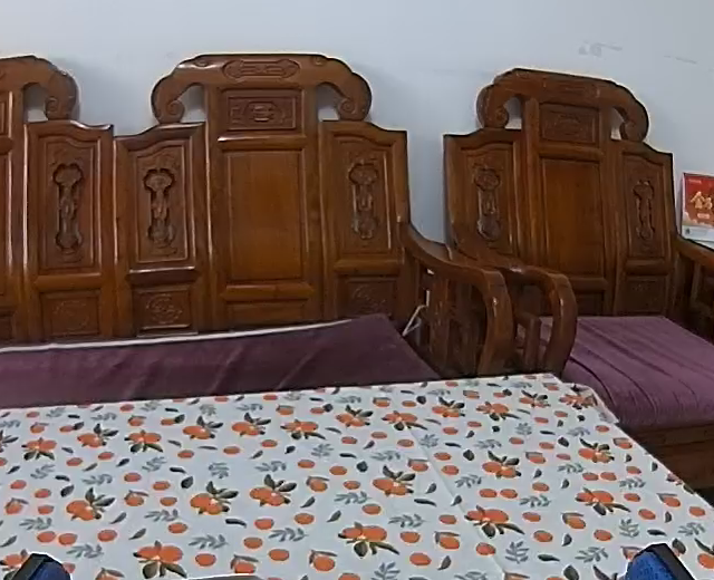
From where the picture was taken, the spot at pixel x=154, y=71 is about 157.0 centimetres away.
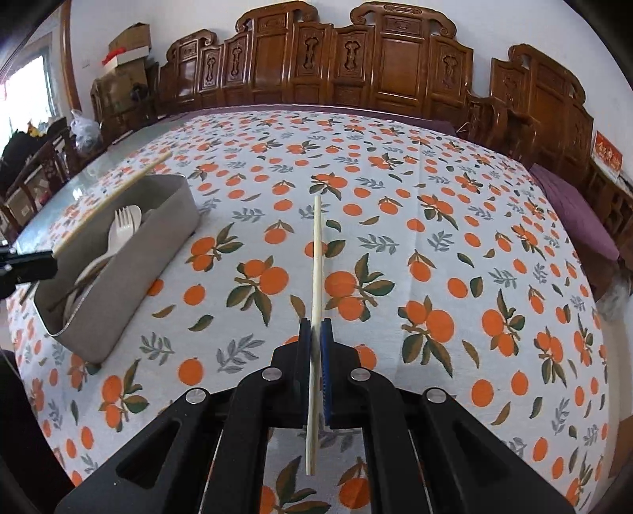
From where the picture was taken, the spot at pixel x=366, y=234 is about 23.3 centimetres away.
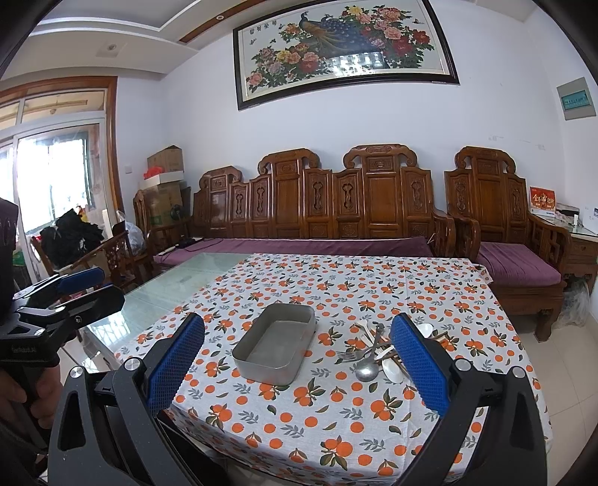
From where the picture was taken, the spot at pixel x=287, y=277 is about 84.0 centimetres away.
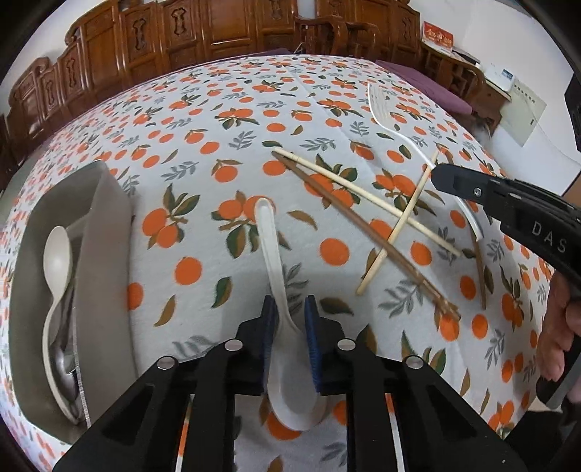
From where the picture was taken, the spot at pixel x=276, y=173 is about 18.7 centimetres away.
